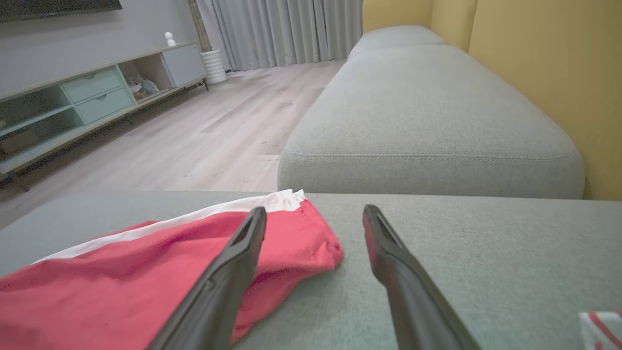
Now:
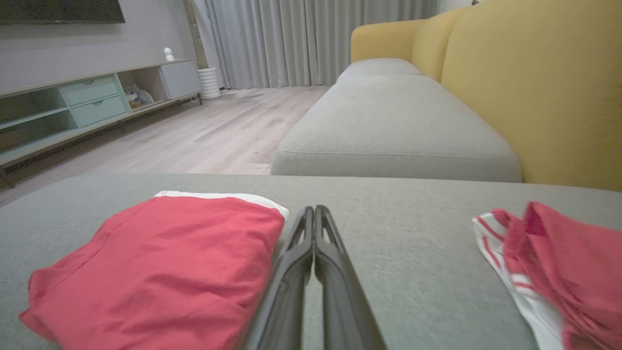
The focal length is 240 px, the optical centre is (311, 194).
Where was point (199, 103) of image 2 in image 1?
[205, 88]
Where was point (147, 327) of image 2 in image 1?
out of view
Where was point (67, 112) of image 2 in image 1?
[71, 109]
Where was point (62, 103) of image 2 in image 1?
[66, 101]
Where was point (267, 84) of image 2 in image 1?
[274, 63]
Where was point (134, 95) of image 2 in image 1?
[138, 86]
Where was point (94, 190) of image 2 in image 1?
[72, 223]
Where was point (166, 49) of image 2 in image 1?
[167, 34]
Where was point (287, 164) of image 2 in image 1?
[296, 169]
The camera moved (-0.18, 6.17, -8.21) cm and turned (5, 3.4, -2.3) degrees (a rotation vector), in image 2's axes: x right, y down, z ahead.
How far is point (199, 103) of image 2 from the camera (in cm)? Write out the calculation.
Match in image 1: (205, 88)
Lens distortion: small
With the camera's turn undone = (205, 88) rotated by (-5, -3.4, 2.3) degrees = (196, 105)
Parallax in x = 196 - 199 = -3 px, too small to triangulate
Estimated depth ≈ 296.3 cm
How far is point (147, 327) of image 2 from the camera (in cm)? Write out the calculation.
Match in image 1: out of view, so can't triangulate
Estimated depth ≈ 13.9 cm
